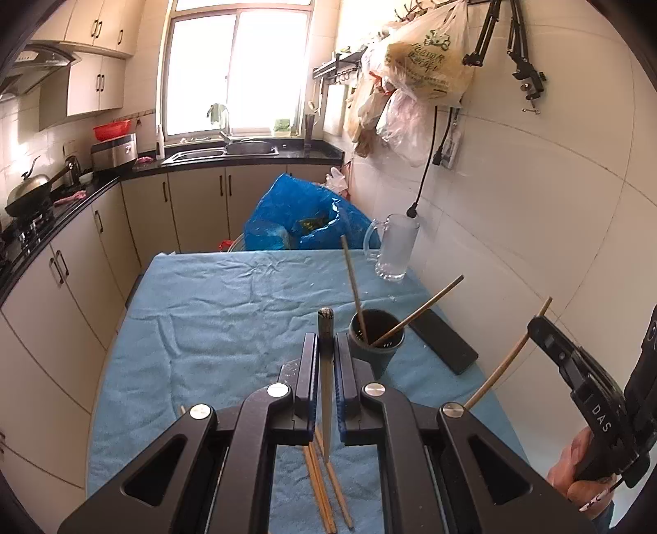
Q1. Between the spot at 439,399 and the spot at 463,298, which is nearer the lens?
[A] the spot at 463,298 [B] the spot at 439,399
A1. [B]

Q2. What distance separates the spot at 181,355 from the spot at 322,112?
[A] 7.4 in [B] 15.7 in [C] 33.3 in [D] 70.7 in
A2. [D]

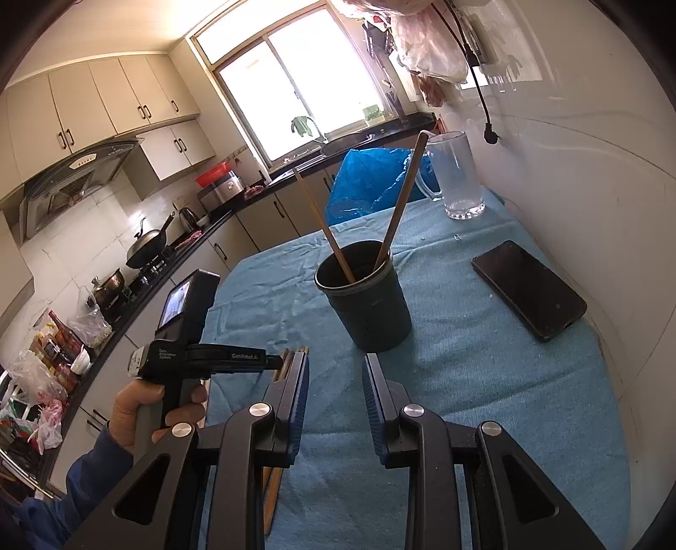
Q3. Between the spot at 123,325 and the spot at 485,313, which is nearer the lens?
[A] the spot at 485,313 [B] the spot at 123,325
A3. [A]

Q4. What distance separates the spot at 206,92 from the spot at 485,313?
[A] 55.9 in [B] 98.4 in
A4. [B]

